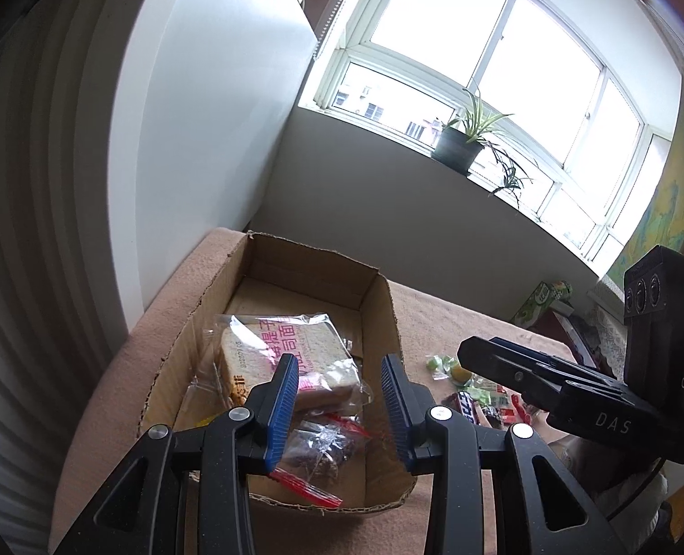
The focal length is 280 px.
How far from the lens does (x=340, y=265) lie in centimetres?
32.3

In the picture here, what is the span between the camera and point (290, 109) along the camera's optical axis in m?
0.633

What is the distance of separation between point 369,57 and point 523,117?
996 millimetres

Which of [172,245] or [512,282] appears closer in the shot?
[172,245]

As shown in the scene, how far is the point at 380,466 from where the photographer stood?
0.564 ft

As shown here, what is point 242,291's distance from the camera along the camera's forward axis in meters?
0.299

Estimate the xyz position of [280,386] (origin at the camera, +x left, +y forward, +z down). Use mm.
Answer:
(22, 95, 40)

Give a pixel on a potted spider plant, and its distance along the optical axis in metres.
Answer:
(458, 140), 0.694 metres

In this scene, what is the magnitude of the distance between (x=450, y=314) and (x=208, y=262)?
37.9 centimetres

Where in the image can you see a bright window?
(481, 57)

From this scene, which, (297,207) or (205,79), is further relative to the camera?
(297,207)

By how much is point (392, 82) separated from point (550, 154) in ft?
3.773

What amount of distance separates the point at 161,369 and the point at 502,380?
194 mm

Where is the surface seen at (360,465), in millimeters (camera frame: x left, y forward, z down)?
(-16, 186, 150)

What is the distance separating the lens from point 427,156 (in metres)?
0.721

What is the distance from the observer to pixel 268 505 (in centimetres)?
10.0

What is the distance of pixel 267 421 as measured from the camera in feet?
0.247

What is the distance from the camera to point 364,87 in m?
1.231

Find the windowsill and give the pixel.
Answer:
(390,133)

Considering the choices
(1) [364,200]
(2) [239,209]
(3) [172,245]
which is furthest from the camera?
(1) [364,200]

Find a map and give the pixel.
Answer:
(657, 224)
